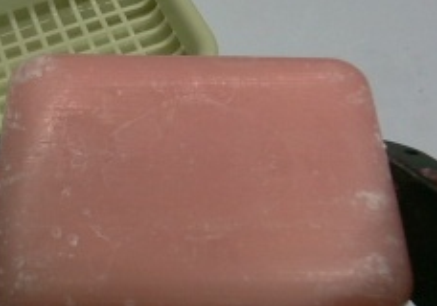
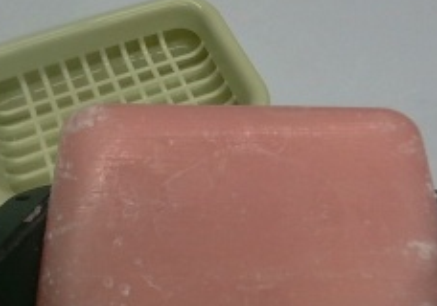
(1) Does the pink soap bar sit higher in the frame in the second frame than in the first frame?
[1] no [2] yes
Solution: 1
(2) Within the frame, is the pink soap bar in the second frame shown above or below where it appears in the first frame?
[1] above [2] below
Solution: 2
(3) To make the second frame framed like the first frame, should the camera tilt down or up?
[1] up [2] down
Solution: 2
